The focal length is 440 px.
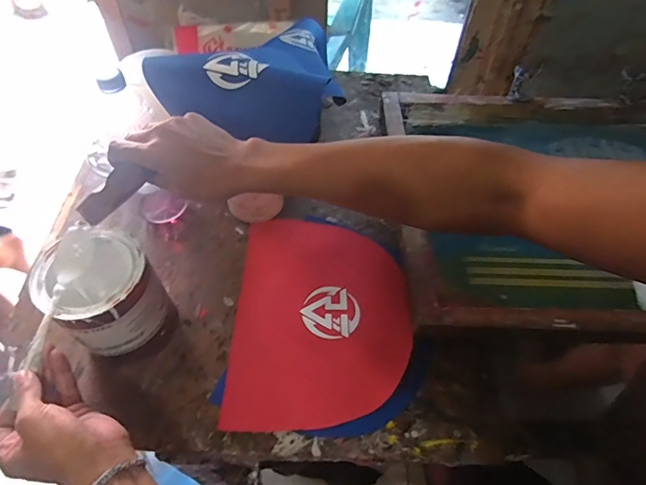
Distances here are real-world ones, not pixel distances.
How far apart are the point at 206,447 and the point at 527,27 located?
34.84 inches

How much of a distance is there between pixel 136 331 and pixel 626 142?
0.849m

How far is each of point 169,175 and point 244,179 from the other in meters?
0.071

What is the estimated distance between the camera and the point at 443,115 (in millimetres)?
793

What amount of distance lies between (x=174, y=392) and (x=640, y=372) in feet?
1.814

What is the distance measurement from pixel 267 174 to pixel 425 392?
1.043ft

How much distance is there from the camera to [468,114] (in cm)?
78.9

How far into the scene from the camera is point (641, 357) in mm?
516

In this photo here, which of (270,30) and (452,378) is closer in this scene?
(452,378)

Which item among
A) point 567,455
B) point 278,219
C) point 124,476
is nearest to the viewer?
point 124,476

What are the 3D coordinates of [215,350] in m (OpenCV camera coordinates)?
(-0.134, 0.134, 0.547)

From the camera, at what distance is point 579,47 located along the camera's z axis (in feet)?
2.998

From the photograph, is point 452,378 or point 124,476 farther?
point 452,378

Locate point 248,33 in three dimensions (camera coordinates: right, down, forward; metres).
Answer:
(-0.134, -0.375, 0.789)

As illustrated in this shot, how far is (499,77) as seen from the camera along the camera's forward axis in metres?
0.937

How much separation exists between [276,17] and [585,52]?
2.138 ft

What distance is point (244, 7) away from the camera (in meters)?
0.812

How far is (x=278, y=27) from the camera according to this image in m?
0.819

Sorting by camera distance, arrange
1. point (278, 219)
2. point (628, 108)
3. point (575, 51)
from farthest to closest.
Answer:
1. point (575, 51)
2. point (628, 108)
3. point (278, 219)

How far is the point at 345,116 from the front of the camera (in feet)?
2.618

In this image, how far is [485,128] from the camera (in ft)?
2.629

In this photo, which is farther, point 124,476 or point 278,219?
point 278,219

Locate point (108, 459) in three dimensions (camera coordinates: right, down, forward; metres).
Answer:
(-0.172, 0.175, 0.353)
